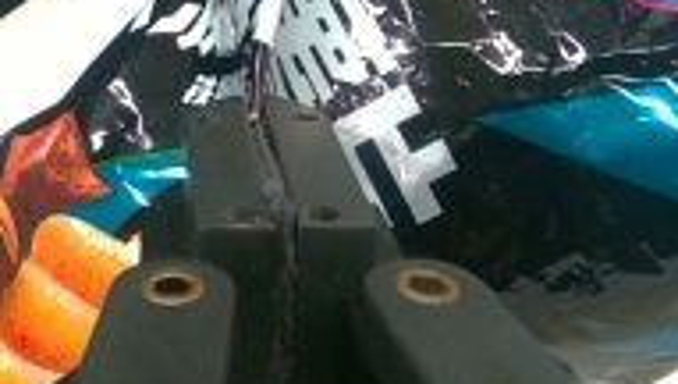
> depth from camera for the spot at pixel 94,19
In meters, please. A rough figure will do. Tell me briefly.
Roughly 0.46 metres from the viewpoint.
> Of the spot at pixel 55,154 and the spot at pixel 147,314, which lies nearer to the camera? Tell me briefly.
Should be the spot at pixel 147,314.
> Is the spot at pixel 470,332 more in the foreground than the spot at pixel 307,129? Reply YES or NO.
YES
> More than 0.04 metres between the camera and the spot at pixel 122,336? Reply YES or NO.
YES
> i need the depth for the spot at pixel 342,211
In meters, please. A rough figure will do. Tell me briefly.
Looks like 0.08 metres.
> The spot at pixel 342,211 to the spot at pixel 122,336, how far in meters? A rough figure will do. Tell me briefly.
The distance is about 0.03 metres.
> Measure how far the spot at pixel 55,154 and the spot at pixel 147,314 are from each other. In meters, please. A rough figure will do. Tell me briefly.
About 0.07 metres, straight-line.
